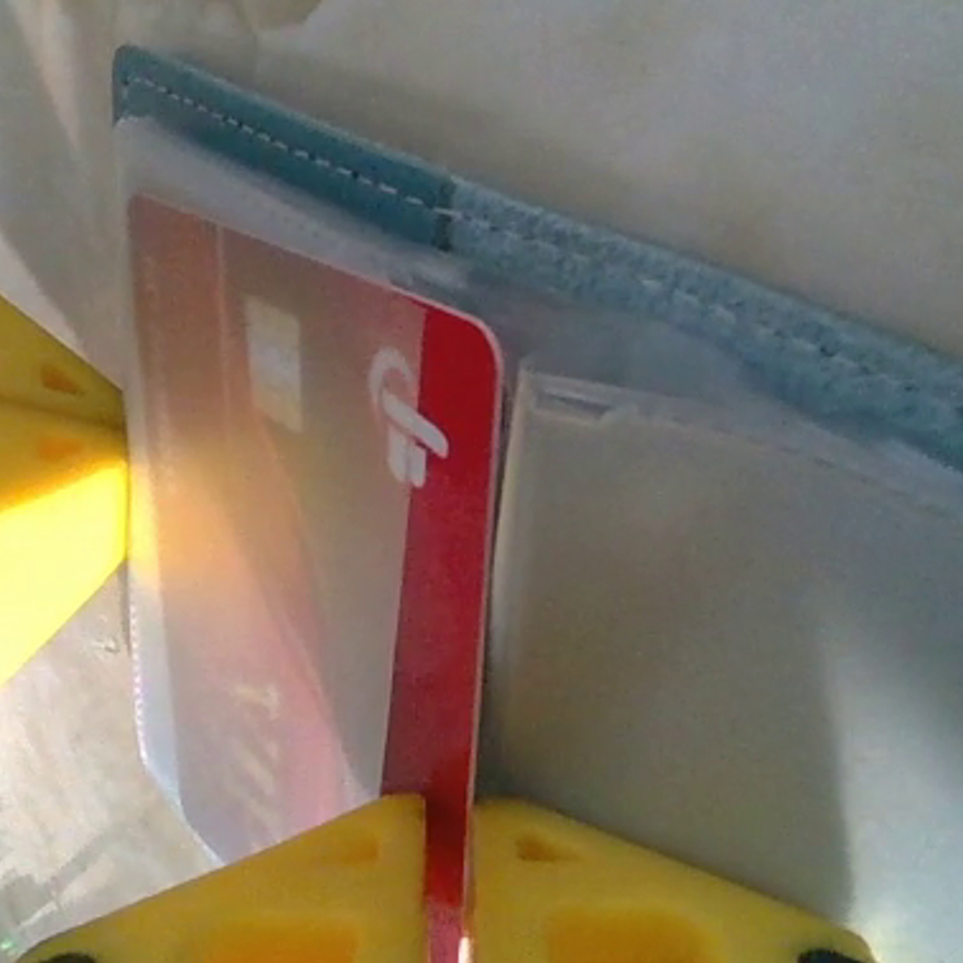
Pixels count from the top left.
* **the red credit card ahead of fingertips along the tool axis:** 1.8 cm.
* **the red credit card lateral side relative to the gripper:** Left.
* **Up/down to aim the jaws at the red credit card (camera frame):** Up.
